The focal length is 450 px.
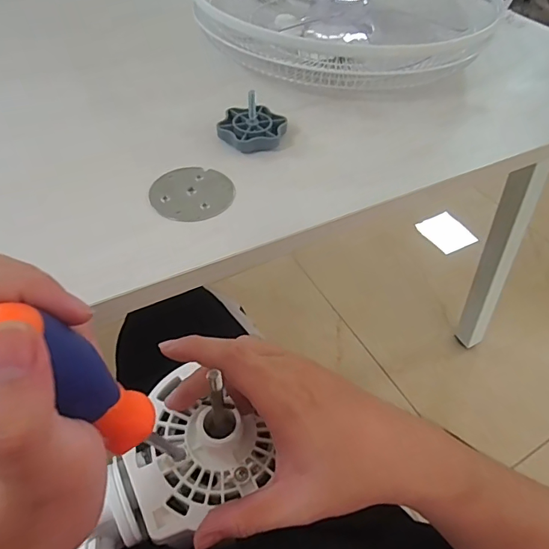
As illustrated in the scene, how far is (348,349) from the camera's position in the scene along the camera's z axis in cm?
123.8

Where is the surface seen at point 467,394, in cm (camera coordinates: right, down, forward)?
(49.5, 30.6, 117.2)

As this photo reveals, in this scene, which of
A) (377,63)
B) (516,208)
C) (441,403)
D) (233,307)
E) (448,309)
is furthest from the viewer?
(448,309)

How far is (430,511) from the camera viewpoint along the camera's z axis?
0.913 ft

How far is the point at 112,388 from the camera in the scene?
0.196m

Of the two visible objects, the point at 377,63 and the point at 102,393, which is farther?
the point at 377,63

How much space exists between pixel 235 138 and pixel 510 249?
0.769 m

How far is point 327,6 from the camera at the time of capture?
66.7 centimetres

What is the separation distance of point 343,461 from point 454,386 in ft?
3.336

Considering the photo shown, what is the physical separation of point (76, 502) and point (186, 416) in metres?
0.161

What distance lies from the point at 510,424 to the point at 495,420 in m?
0.038

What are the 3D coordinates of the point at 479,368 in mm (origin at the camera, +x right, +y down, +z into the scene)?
(544, 248, 1209)

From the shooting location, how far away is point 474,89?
618 mm

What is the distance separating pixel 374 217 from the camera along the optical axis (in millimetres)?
1532

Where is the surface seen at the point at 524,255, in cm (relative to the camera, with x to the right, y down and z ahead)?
(79.8, -6.2, 143.7)

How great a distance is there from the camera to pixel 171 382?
334mm

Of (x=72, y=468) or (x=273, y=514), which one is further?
(x=273, y=514)

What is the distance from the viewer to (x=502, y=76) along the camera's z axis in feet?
2.109

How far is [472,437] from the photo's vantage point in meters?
1.108

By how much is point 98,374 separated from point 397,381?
1094mm

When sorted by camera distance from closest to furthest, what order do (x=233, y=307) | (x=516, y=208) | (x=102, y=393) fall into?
1. (x=102, y=393)
2. (x=233, y=307)
3. (x=516, y=208)

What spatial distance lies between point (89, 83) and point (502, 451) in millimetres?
1160

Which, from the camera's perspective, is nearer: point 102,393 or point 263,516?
point 102,393
